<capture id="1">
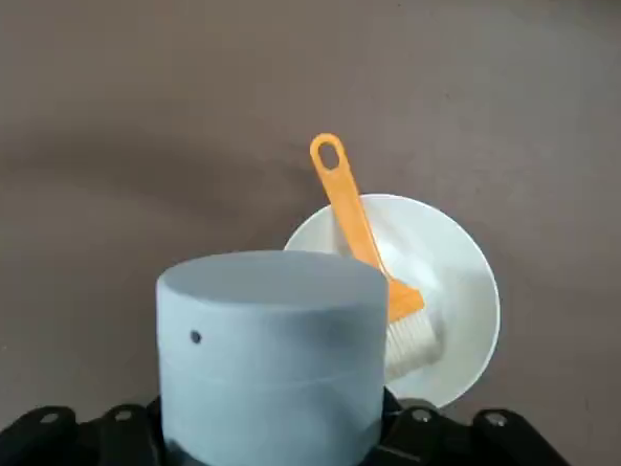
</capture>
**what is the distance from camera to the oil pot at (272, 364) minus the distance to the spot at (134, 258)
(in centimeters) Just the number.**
-18.6

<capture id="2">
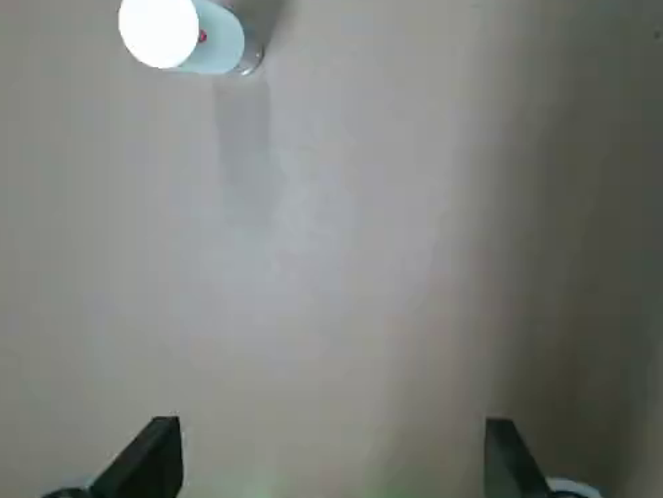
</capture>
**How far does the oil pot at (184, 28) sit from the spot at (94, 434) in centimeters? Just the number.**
56.4

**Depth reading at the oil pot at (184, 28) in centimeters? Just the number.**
38.1

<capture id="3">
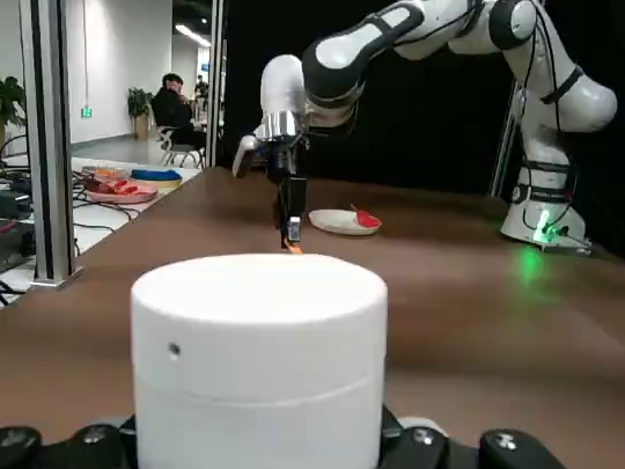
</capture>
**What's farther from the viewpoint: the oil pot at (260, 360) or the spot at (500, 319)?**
spot at (500, 319)

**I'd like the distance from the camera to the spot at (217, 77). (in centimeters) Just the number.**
172.3

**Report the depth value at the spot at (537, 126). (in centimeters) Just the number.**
112.6

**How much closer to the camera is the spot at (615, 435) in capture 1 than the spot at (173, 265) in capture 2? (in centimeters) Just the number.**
39.5

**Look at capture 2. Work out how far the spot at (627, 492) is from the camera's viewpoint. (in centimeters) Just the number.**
63.1

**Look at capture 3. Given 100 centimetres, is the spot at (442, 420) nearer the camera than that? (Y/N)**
Y

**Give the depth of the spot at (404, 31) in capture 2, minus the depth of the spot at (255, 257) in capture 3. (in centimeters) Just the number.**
39.4

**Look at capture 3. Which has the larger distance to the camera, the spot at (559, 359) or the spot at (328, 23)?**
spot at (328, 23)

